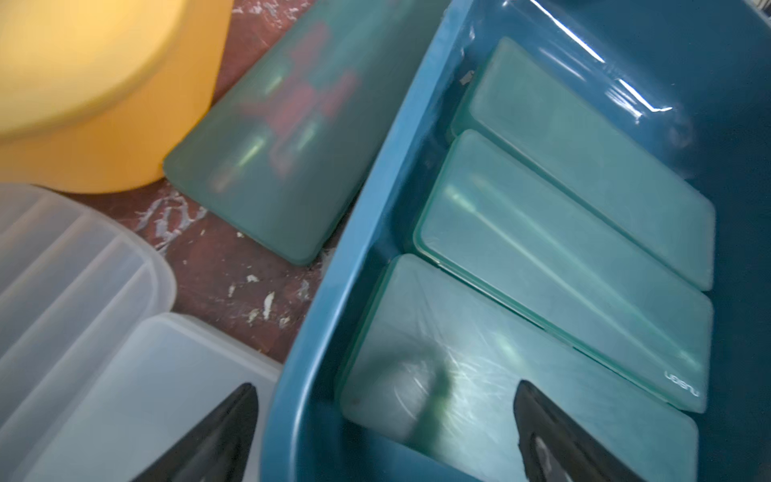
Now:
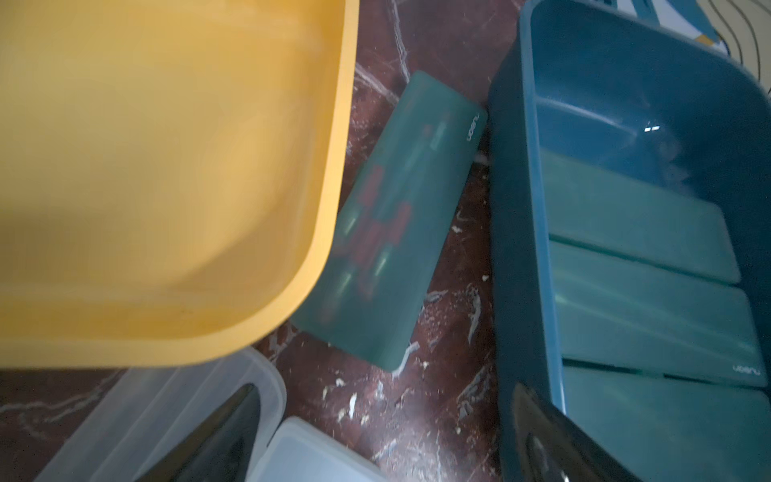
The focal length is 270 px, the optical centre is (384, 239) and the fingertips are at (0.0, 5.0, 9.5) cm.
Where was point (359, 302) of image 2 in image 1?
[269, 175]
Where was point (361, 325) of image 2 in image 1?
[270, 200]
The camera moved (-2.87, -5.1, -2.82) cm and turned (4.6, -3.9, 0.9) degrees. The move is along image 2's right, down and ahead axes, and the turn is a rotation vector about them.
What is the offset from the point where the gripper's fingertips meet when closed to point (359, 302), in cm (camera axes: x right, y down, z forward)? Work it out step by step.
Match in image 1: (269, 175)
Lens distortion: small
Corrected for the turn = (269, 175) rotated by (-4.6, 3.9, -0.9) degrees = (291, 200)
Disparity in y = 200 - 302 = -102 px
Pixels from centre = 200 - 239 = -39 px
Depth = (focal length * move down - pixels from centre * move ahead) / disparity = (270 * (-5.1) - (-39) * (-2.82)) / (-102) = (-1377 - 109.98) / (-102) = -1486.98 / (-102) = 14.6 cm
Right of the camera ~ -1.4 cm
Down from the camera ~ 3.2 cm
Offset = (right, down, depth) - fingertips = (-1.4, 3.2, 14.6) - (0.0, 5.0, 9.5) = (-1.4, -1.8, 5.1) cm
Would the fingertips close on that exact spot? no
